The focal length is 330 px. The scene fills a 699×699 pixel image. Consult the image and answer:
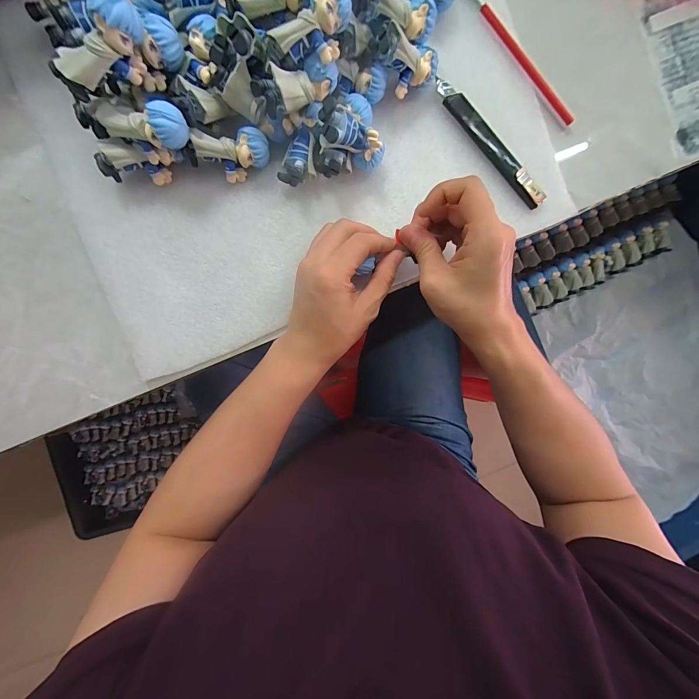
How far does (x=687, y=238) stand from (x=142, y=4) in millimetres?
796

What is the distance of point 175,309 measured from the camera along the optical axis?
0.272m

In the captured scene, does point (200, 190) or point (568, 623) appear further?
point (200, 190)

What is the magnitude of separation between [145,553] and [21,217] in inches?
11.08

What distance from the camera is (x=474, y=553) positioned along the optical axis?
193 mm

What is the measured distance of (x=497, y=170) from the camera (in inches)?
11.40

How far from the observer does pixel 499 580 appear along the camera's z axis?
0.182m

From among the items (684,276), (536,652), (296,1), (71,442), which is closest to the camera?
(536,652)

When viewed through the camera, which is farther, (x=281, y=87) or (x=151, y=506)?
(x=151, y=506)

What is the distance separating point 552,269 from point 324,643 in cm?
58.2

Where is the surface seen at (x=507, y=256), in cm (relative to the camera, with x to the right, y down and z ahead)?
(10.3, -6.1, 21.4)

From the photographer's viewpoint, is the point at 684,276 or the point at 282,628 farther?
the point at 684,276

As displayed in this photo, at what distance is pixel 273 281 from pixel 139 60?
0.541 ft

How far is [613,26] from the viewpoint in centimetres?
29.9

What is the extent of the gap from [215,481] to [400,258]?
0.227 metres

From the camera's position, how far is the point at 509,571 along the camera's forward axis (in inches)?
7.39

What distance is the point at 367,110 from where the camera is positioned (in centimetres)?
25.6

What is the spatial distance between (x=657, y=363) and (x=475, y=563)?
60.4 cm

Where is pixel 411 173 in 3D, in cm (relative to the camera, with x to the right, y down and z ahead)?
(5.4, -15.3, 28.4)

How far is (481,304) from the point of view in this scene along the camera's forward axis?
22.4 cm

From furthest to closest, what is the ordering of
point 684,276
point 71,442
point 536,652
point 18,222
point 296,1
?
point 71,442, point 684,276, point 18,222, point 296,1, point 536,652

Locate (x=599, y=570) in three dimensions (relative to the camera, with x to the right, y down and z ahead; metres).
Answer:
(0.157, 0.139, 0.206)

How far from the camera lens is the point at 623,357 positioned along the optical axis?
56.3 centimetres
